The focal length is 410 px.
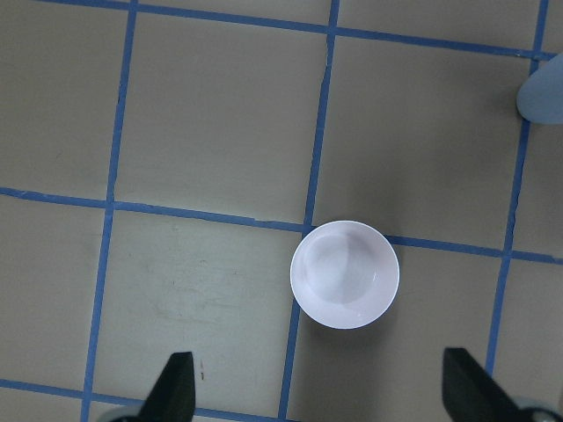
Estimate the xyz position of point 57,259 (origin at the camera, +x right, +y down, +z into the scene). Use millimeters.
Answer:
(-278, 61, 496)

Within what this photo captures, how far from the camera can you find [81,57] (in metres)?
0.490

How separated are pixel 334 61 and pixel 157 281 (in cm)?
34.0

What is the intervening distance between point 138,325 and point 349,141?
1.116 ft

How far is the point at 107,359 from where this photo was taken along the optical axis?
49.8cm

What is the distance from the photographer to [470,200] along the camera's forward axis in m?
0.485

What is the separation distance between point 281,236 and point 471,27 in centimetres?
33.4

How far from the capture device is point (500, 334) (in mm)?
489

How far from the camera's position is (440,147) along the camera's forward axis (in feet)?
1.589

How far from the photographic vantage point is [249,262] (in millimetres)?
492

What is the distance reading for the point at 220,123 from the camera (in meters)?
0.489

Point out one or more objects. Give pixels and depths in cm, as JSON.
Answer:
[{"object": "pale pink bowl", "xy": [345, 275], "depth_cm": 48.8}]

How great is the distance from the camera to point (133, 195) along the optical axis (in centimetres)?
49.3

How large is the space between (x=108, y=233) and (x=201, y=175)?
5.24 inches

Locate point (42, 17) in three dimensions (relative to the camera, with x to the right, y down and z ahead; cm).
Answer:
(-29.4, -23.4, 48.9)
